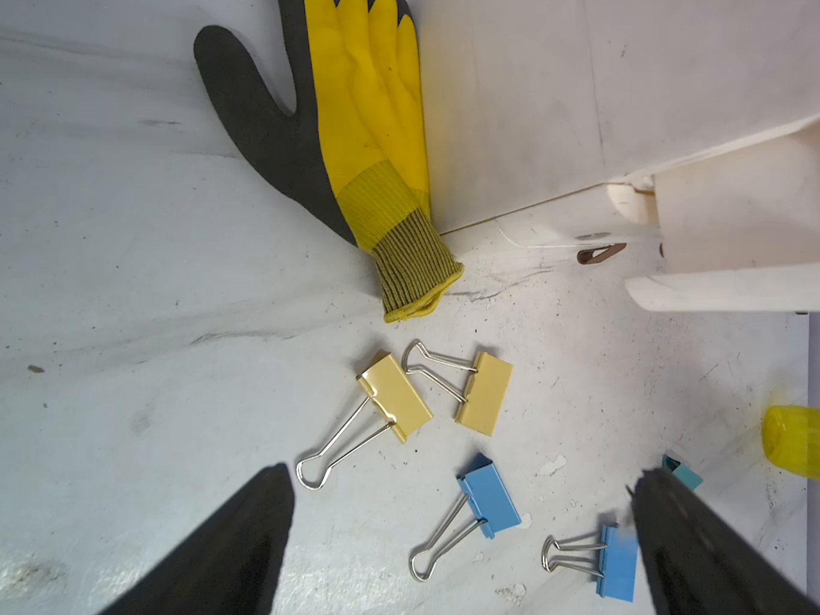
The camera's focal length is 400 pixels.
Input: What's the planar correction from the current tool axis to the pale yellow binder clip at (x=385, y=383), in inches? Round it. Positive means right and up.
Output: -2, -4
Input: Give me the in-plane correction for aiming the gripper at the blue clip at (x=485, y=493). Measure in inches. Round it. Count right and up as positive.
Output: 0, -7
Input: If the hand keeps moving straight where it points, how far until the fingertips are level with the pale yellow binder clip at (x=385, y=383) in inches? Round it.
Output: 5
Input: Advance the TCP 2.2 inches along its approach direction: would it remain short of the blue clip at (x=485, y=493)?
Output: Yes.
